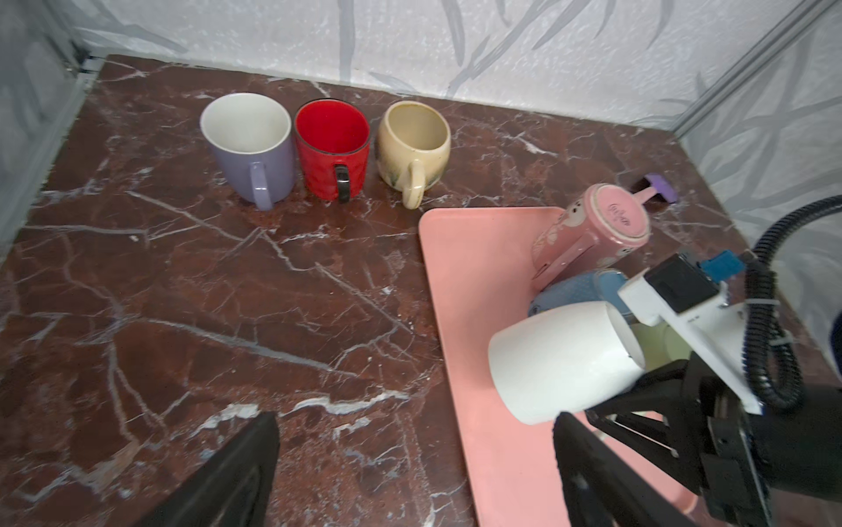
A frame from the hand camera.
If someone wrongly assumed the white mug @ column 565, row 359 and the beige mug @ column 413, row 134 were equally far from the camera, would they underestimate or overestimate how big the beige mug @ column 413, row 134 is compared with the white mug @ column 565, row 359? Return JSON. Answer: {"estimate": "underestimate"}
If a pointer landed on the white mug @ column 565, row 359 when it was meant for the red mug @ column 331, row 127, which direction would correct it, right or left? Return JSON. Answer: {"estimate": "left"}
If you slide a sheet of paper up over the printed photo from its bottom edge, which of the beige mug @ column 413, row 134 or the white mug @ column 565, row 359 gets hidden first? Return JSON. Answer: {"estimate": "the white mug"}
If the white mug @ column 565, row 359 is pushed straight away from the red mug @ column 331, row 127, which way does the white mug @ column 565, row 359 slide in the image, left or right? Return JSON. Answer: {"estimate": "right"}
Suppose you tipped the photo onto its side so its top edge faced right. Which of the white mug @ column 565, row 359 or the beige mug @ column 413, row 134 would sit nearer the right edge? Return JSON. Answer: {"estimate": "the beige mug"}
